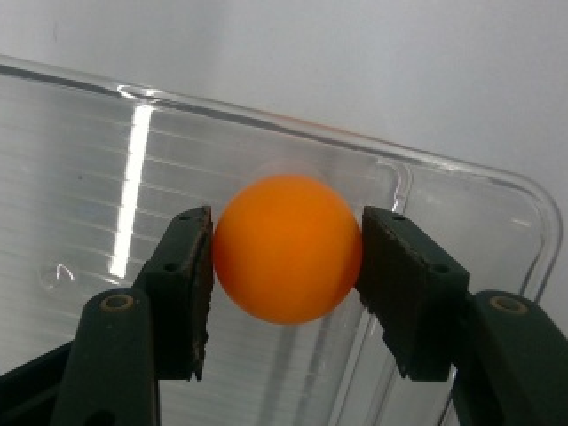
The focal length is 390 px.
**In this image, which is closer: the ribbed tray floor at pixel (x=11, y=178) or the ball at pixel (x=286, y=245)?**
ball

**What depth does the camera see pixel (x=189, y=70) at (mm)? Digits only.**
142

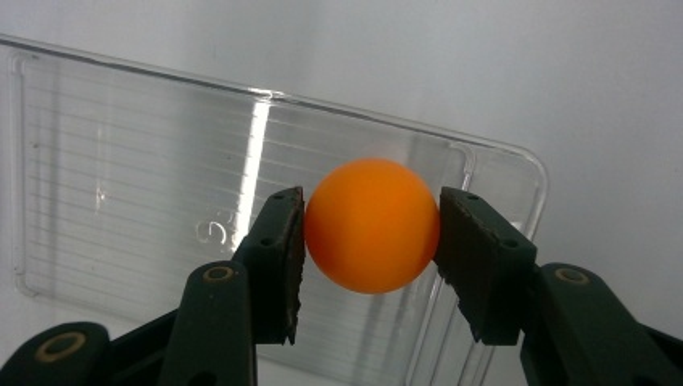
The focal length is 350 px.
**In this image, which is closer: the orange ball at pixel (x=371, y=225) or pixel (x=406, y=108)?**
orange ball at pixel (x=371, y=225)

**What depth does the camera see pixel (x=145, y=63) at (mm)? Digits only.**
188

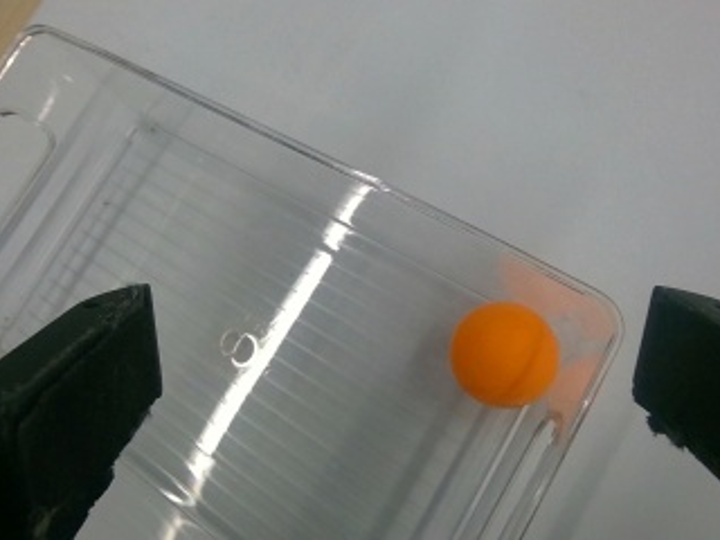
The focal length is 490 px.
**In this image, which is closer: the tray floor at pixel (x=214, y=226) or the ball at pixel (x=505, y=352)?**
ball

**What depth does the camera see pixel (x=48, y=336) at (mm)? Digits only.**
70

